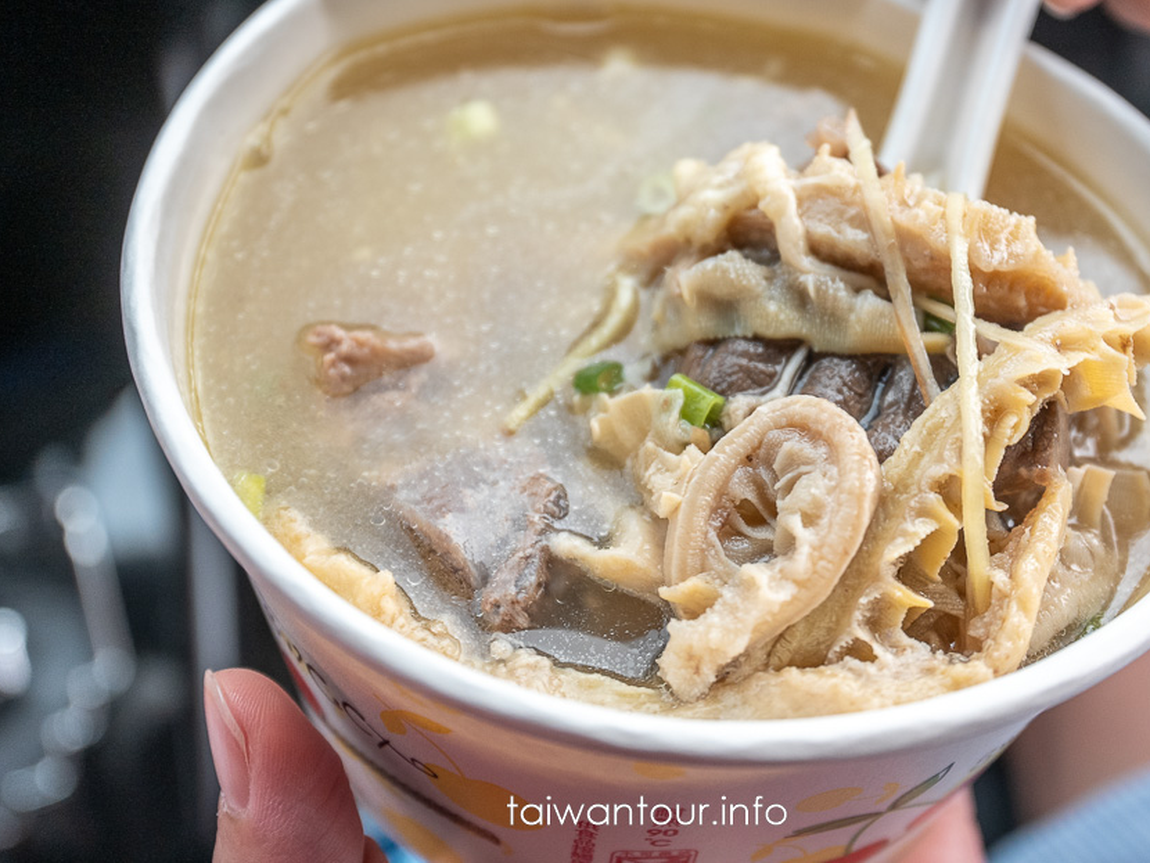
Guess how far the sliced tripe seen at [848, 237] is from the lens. 23.1 centimeters
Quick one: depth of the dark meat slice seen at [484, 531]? 21.9 centimeters
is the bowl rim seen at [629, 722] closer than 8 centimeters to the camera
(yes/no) no
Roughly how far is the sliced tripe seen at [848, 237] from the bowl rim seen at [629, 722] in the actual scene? 7.4 centimeters
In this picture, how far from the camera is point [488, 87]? 27.3 centimeters
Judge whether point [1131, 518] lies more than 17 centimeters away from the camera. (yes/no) yes
